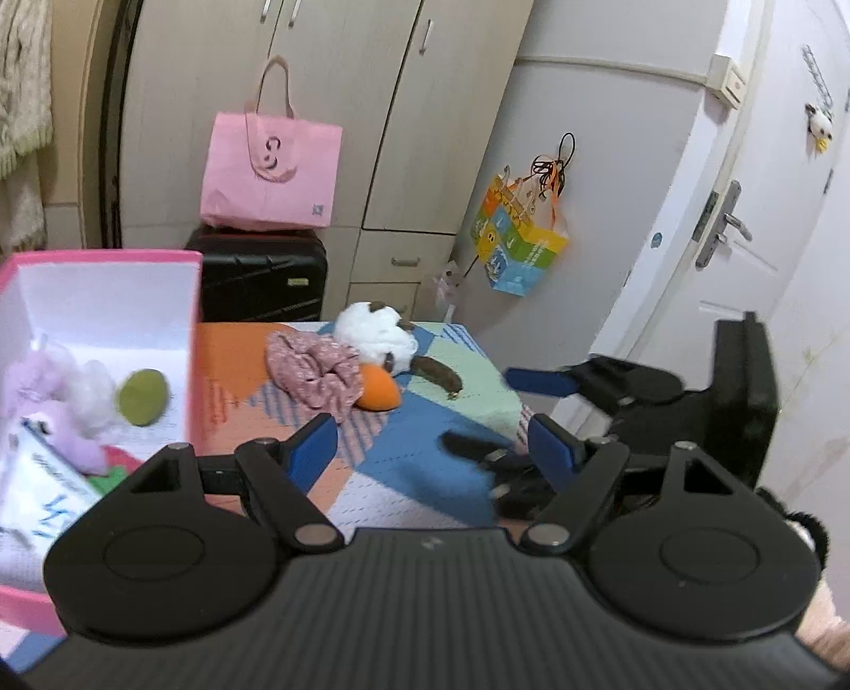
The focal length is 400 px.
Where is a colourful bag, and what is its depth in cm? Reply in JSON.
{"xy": [515, 245], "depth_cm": 90.0}
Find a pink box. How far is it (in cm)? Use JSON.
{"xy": [119, 308], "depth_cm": 28.6}
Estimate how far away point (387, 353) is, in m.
0.375
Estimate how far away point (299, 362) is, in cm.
34.0
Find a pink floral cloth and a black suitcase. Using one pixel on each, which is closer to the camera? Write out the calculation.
Pink floral cloth: at (317, 370), depth ≈ 34.5 cm
Black suitcase: at (258, 276), depth ≈ 83.3 cm
Comparison: 34.5 < 83.3
Closer: pink floral cloth
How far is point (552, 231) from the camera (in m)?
0.874
